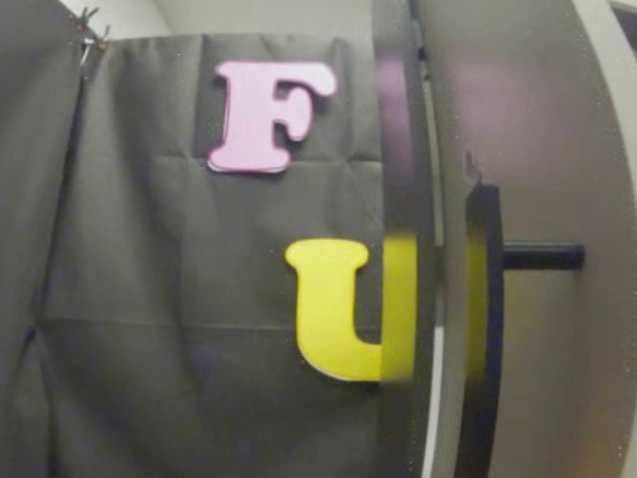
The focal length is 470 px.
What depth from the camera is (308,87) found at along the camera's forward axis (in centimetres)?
113.8

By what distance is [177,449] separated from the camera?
81.2 cm

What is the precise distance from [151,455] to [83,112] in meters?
0.939

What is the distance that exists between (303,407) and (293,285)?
0.292m

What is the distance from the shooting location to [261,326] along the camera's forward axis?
942 millimetres

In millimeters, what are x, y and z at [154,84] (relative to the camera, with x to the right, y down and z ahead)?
(-411, -464, 1096)

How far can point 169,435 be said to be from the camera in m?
0.819

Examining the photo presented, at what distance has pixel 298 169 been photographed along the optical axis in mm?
1071

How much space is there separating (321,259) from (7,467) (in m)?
0.798

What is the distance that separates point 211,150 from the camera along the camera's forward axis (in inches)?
41.65

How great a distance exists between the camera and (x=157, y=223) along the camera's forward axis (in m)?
0.972

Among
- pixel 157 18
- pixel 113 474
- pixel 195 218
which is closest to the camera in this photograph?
pixel 113 474

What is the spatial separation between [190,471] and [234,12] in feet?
9.148

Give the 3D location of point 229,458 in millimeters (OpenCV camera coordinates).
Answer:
(-168, 503, 831)

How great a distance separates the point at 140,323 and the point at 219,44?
2.846 ft

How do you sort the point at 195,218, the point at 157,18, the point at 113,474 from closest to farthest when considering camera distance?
the point at 113,474, the point at 195,218, the point at 157,18

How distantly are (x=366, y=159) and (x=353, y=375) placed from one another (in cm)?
56.0

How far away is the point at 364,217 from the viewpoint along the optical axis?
1045mm

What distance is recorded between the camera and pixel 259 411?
2.873ft

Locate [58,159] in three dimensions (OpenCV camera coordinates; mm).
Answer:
(-600, -226, 955)

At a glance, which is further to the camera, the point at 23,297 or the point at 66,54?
the point at 66,54

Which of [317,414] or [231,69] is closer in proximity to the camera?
[317,414]

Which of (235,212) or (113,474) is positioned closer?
(113,474)
